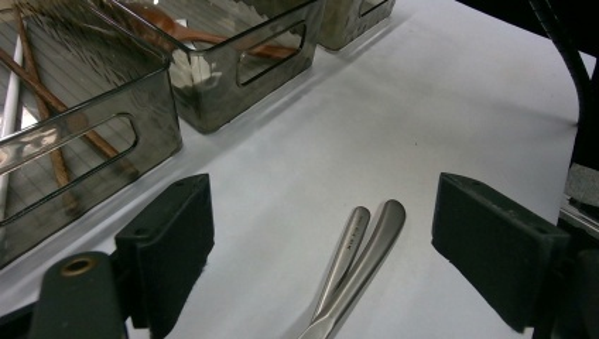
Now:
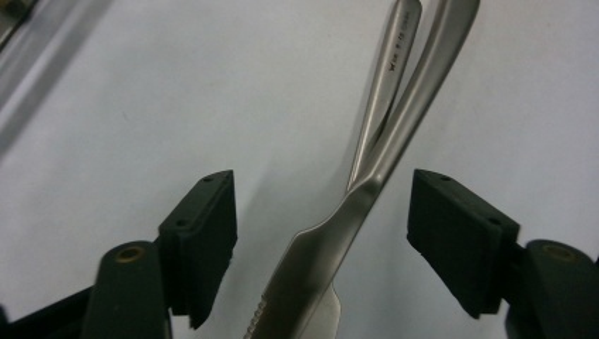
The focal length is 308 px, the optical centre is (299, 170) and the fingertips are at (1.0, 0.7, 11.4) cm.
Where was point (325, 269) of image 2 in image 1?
out of view
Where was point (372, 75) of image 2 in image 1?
[336, 250]
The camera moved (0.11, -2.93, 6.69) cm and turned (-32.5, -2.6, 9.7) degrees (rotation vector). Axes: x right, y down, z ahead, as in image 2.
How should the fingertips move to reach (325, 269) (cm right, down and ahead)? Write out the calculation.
Match in image 1: out of view, so can't triangulate
Depth by eye ≈ 12.0 cm
Right of the camera = (x − centre x) × depth / focal length = (325 − 299) × 12.0 / 308 = 1.0 cm
Down from the camera = (y − centre y) × depth / focal length = (269 − 170) × 12.0 / 308 = 3.9 cm
From the fingertips = (right, down, depth) − fingertips = (1.0, 3.9, 12.0) − (1.0, 0.7, 11.4) = (0.0, 3.2, 0.6) cm
If I closed now, would that point be between the fingertips? no
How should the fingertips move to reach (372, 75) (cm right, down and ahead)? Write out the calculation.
Match in image 1: (336, 250)
Lens distortion: small
Without the rotation = (336, 250) rotated by (32.5, 2.6, -9.7) degrees = (350, 62)
Disparity in x = 350 − 372 = -22 px
Pixels from centre = 350 − 299 = 51 px
Depth = (focal length × move right − pixels from centre × move ahead) / disparity = (308 × 0.11 − 51 × 6.69) / (-22) = (33.88 − 341.19) / (-22) = -307.31 / (-22) = 14.0 cm
Right of the camera = (x − centre x) × depth / focal length = (372 − 299) × 14.0 / 308 = 3.3 cm
Down from the camera = (y − centre y) × depth / focal length = (75 − 170) × 14.0 / 308 = -4.3 cm
From the fingertips = (right, down, depth) − fingertips = (3.3, -4.3, 14.0) − (1.0, 0.7, 11.4) = (2.3, -5.0, 2.6) cm
If I closed now, would that point be between the fingertips? no
